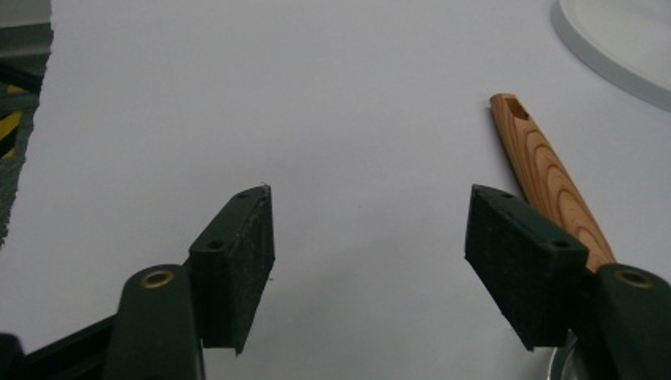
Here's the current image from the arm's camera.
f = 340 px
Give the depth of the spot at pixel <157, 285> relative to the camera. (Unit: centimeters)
6.5
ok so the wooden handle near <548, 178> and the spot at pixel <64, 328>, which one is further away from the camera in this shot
wooden handle near <548, 178>
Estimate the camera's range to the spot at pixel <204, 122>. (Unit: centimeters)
18.9
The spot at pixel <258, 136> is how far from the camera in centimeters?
18.5
